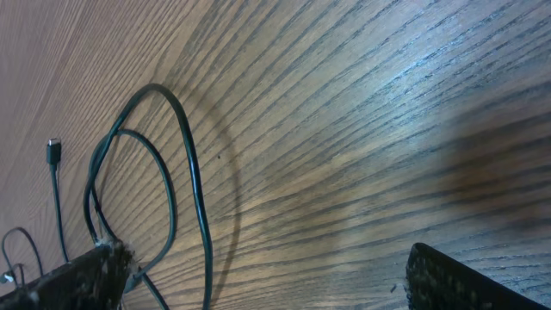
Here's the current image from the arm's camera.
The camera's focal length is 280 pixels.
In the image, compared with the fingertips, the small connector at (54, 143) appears higher.
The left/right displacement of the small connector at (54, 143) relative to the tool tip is 0.241 meters to the left.
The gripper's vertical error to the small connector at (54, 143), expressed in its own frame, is 0.045 meters down.
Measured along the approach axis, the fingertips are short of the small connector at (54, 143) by 0.208 meters.
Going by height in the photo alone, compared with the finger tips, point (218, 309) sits lower.
